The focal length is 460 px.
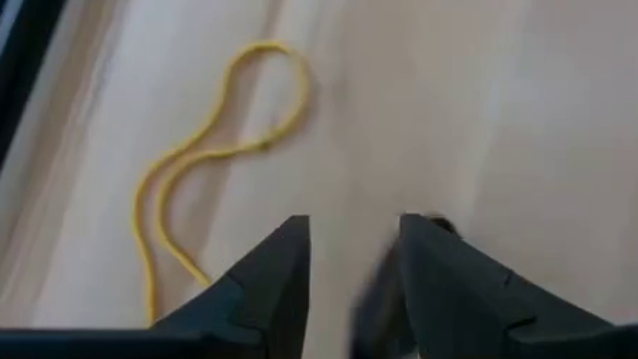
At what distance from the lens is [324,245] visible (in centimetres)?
16.4

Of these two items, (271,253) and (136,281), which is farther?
(136,281)

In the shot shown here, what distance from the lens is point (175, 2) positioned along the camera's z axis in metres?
0.188

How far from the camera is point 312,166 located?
16.8 cm

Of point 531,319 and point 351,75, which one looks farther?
point 351,75

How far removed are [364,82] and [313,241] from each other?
0.198ft

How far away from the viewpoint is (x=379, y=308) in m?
0.140

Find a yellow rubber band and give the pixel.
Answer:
(216, 153)

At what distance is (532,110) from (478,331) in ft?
0.369

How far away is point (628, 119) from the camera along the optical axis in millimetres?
152

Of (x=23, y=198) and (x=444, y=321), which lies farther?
(x=23, y=198)

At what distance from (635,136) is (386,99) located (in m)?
0.083

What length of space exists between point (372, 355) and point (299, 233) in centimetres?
6.3

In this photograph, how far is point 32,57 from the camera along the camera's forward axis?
190mm

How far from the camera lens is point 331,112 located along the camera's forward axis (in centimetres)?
17.0

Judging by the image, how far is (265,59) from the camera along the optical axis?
0.177m

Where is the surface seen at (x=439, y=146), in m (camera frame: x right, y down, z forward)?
(0.042, -0.012, 0.162)

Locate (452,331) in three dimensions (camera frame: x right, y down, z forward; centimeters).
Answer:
(2.2, 2.5, 7.7)
